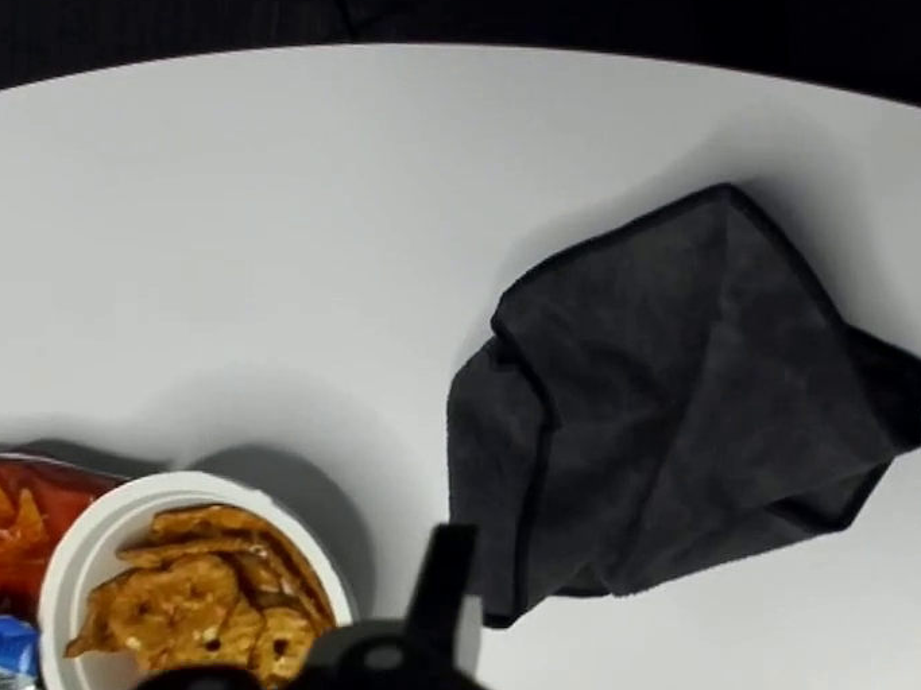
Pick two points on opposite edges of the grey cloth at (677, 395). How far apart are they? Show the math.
True span ~ 14.9 cm
Opposite edges: (625, 225), (727, 560)
Apparent span = sqrt((727 - 625)**2 + (560 - 225)**2) = 350 px
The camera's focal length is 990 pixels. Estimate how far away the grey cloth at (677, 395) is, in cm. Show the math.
Depth = focal length * true span / apparent span = 990 * 14.9 / 350 = 42.1 cm
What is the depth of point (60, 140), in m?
0.493
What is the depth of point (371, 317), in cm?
46.8
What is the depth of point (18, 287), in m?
0.508
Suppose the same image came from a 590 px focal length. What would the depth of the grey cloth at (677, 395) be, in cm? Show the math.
Depth = focal length * true span / apparent span = 590 * 14.9 / 350 = 25.1 cm
